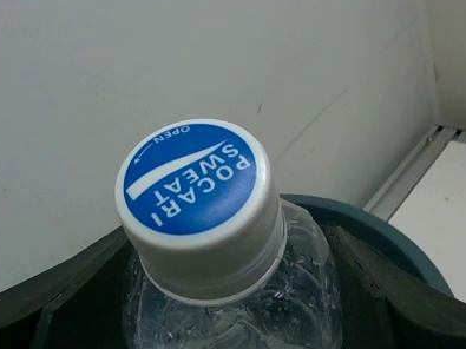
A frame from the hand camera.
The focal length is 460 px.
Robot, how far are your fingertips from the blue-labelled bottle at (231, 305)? 39 mm.
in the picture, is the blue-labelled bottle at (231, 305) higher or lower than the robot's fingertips Lower.
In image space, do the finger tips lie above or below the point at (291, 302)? Above.
